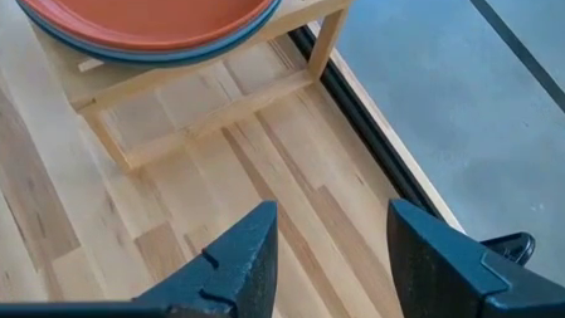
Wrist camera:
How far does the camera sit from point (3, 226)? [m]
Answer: 0.404 m
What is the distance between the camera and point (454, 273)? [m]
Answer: 0.069 m
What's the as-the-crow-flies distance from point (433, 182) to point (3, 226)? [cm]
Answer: 132.3 cm
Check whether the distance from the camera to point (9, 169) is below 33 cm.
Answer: nope
